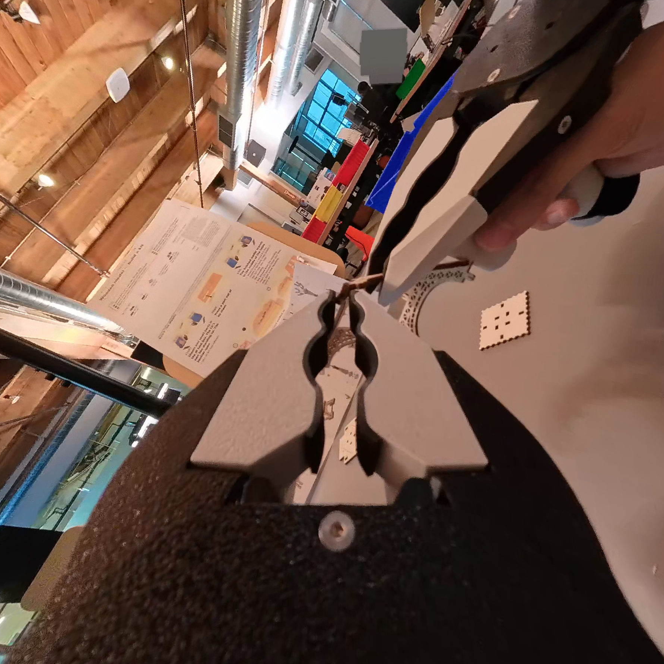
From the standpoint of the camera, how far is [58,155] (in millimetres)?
3273

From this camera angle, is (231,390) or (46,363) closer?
(231,390)

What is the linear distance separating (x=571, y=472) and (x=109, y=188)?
509.1 centimetres

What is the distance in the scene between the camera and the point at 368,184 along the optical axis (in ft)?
7.12

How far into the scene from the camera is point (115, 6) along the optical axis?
9.478 feet

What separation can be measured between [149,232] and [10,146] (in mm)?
3251

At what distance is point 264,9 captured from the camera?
4.48 m

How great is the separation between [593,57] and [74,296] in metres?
6.08

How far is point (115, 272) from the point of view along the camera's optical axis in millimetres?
648

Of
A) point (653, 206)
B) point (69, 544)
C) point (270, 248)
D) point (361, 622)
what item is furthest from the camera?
point (69, 544)

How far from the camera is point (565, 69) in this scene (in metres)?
0.11

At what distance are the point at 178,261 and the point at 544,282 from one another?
0.61m

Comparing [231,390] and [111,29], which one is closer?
[231,390]

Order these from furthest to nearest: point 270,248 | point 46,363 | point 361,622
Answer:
point 46,363 → point 270,248 → point 361,622

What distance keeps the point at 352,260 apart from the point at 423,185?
437.6cm

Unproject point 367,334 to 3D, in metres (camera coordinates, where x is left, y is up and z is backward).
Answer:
(-0.013, -0.001, -0.103)

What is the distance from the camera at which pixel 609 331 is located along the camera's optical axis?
18.6 cm

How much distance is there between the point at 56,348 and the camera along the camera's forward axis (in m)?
4.07

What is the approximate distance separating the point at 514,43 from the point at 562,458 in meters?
0.22

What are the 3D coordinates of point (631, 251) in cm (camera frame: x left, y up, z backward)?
(-20.5, 5.6, -19.8)

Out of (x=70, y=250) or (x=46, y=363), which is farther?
(x=70, y=250)

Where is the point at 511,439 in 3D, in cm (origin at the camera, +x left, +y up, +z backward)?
(-4.2, -2.5, -6.9)

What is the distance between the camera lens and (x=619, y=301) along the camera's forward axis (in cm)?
18.9
